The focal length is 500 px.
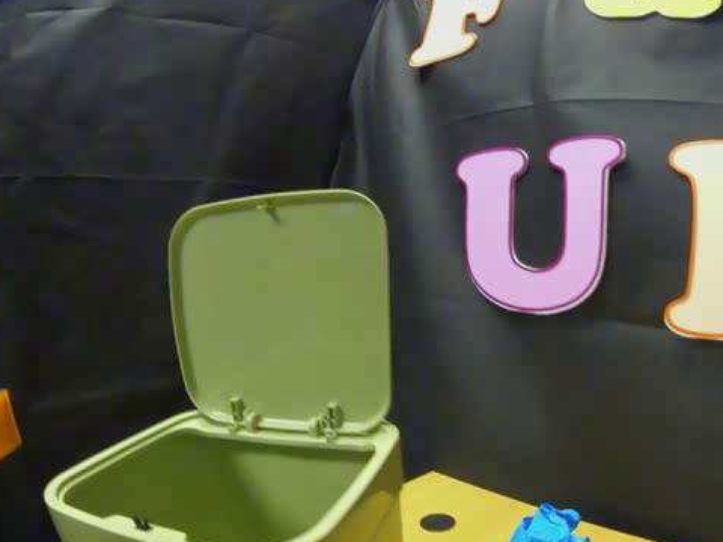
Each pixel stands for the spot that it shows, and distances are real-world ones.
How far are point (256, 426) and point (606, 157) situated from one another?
0.58 meters

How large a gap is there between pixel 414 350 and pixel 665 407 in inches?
17.36

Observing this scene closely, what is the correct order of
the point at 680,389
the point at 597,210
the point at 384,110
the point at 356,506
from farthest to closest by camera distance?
the point at 384,110
the point at 597,210
the point at 680,389
the point at 356,506

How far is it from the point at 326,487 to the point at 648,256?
498mm

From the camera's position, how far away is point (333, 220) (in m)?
0.34

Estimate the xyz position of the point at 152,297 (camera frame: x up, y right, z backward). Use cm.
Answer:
(-2.5, -44.8, -100.0)

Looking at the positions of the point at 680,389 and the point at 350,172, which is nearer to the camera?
the point at 680,389

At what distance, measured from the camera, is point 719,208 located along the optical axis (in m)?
0.49

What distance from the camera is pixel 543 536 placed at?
12.2 cm

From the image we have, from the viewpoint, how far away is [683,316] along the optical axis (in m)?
0.51

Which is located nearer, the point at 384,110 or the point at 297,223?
the point at 297,223

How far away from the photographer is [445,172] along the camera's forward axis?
0.84 metres

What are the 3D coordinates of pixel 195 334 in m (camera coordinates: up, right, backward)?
(-0.047, -0.137, -0.388)

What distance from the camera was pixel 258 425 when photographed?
370mm

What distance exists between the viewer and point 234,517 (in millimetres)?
374

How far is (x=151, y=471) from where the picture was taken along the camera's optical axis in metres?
0.33

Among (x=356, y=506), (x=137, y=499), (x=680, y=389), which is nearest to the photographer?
(x=356, y=506)

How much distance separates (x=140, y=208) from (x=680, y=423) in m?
1.06

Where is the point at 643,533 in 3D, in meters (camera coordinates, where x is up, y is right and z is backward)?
(-0.395, 0.377, -0.502)

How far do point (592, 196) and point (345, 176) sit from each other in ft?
1.71

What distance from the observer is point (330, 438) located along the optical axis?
0.34 metres

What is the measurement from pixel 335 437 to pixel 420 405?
533mm

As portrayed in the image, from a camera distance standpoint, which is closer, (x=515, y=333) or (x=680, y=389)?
(x=680, y=389)
